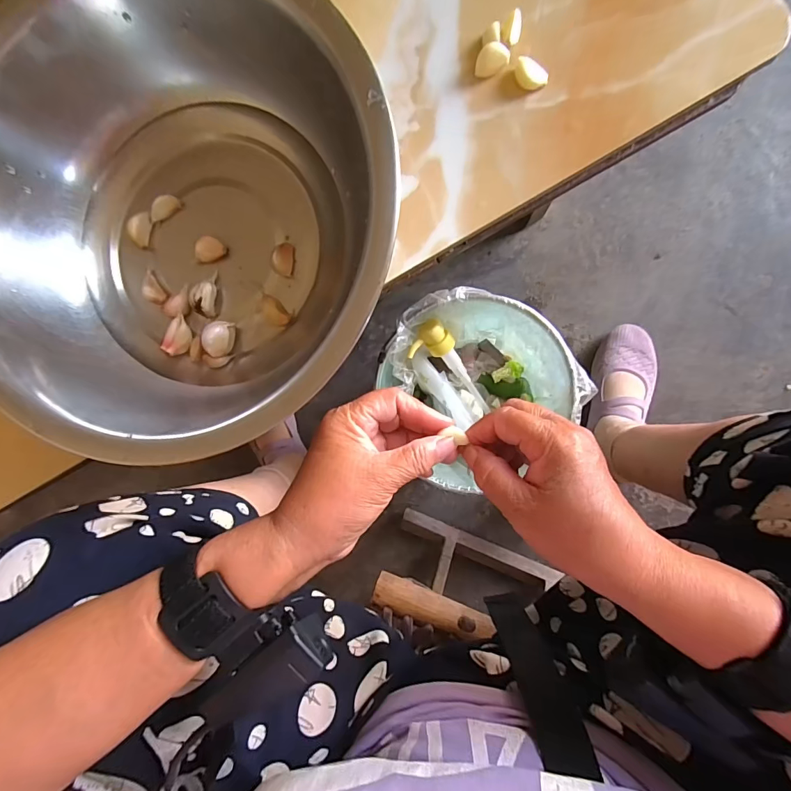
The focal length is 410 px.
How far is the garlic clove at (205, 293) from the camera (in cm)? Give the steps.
Edge pixels: (214, 272), (214, 317)
Actual span ≈ 3.3 cm
Span in the image = 317 - 272 = 45 px
Distance = focal length * actual span / span in the image = 410 * 3.3 / 45 = 30.1 cm
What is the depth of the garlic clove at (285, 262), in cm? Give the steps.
Edge pixels: (285, 241), (285, 278)
Actual span ≈ 2.7 cm
Span in the image = 278 - 241 = 37 px
Distance = focal length * actual span / span in the image = 410 * 2.7 / 37 = 29.9 cm
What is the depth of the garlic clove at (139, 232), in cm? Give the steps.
Edge pixels: (142, 211), (142, 249)
Actual span ≈ 2.8 cm
Span in the image = 249 - 211 = 38 px
Distance = focal length * actual span / span in the image = 410 * 2.8 / 38 = 30.2 cm
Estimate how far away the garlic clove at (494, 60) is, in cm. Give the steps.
Edge pixels: (491, 41), (491, 77)
Actual span ≈ 2.4 cm
Span in the image = 77 - 41 = 36 px
Distance = focal length * actual span / span in the image = 410 * 2.4 / 36 = 27.3 cm
